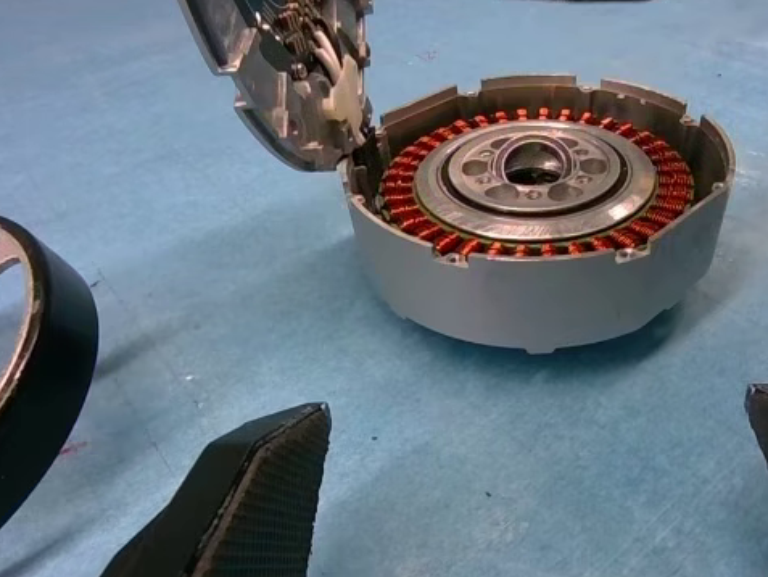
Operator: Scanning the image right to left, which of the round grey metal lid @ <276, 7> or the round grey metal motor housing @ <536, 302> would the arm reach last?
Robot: the round grey metal lid
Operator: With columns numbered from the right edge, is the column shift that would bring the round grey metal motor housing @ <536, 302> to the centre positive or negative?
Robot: positive
